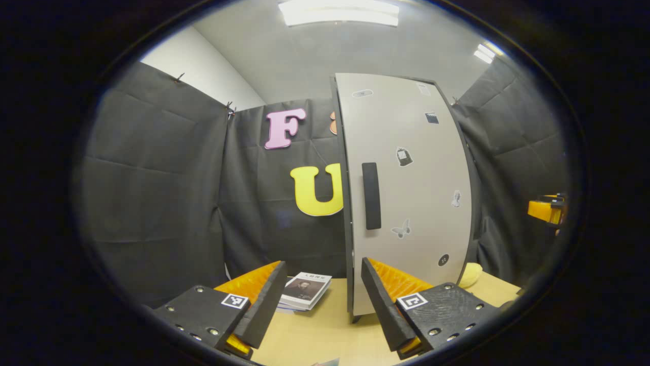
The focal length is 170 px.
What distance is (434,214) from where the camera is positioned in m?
0.353

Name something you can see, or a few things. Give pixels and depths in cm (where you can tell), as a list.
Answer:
- cabinet [406,193]: 37.0 cm
- handle [371,196]: 36.1 cm
- table [314,336]

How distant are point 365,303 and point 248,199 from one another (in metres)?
0.906

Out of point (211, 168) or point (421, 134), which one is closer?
point (421, 134)

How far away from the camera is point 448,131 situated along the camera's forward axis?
37.8 cm

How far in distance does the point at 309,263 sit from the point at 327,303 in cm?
33.5

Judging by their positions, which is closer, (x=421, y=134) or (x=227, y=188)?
(x=421, y=134)

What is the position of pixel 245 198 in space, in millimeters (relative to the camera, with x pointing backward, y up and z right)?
(-952, -110, -506)

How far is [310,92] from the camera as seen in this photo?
2.487m

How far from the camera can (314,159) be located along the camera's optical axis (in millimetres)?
998

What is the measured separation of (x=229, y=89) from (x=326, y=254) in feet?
7.797

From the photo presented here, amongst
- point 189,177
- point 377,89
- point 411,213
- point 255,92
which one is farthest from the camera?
point 255,92

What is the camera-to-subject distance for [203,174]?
32.73 inches

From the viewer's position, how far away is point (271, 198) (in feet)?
3.152

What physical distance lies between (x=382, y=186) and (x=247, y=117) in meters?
1.221

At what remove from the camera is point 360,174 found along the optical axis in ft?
1.292

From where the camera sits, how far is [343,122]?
0.422m

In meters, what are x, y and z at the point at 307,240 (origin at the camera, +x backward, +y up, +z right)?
(-0.897, -0.380, -0.101)
